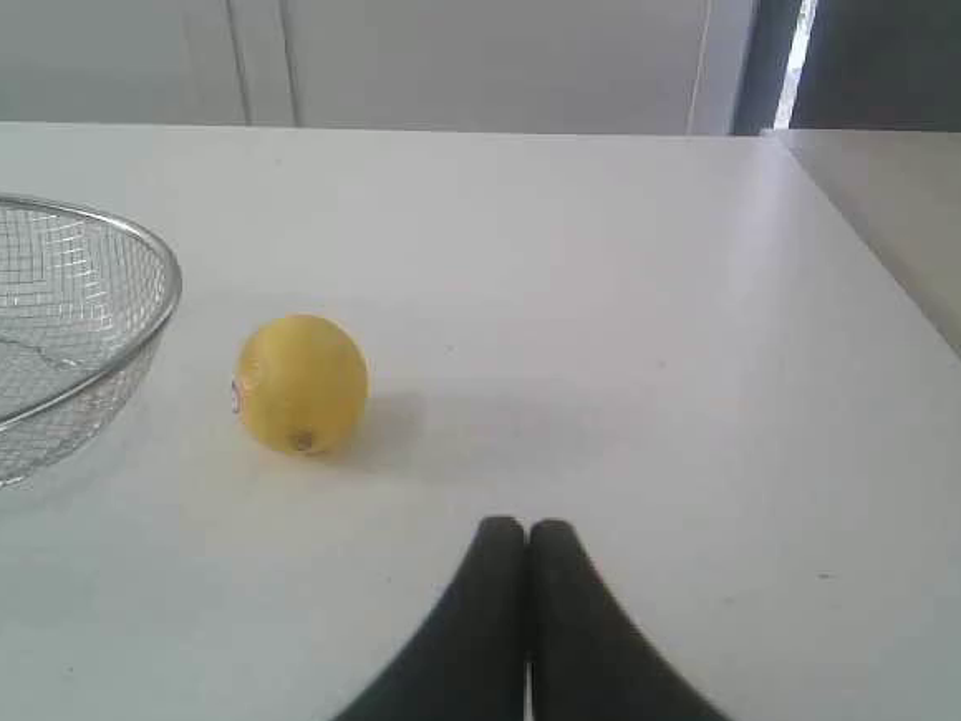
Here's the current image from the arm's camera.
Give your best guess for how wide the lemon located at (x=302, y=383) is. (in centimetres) around 5.6 cm
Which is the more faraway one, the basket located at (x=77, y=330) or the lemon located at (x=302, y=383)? the basket
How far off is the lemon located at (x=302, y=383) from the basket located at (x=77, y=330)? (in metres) around 0.165 m
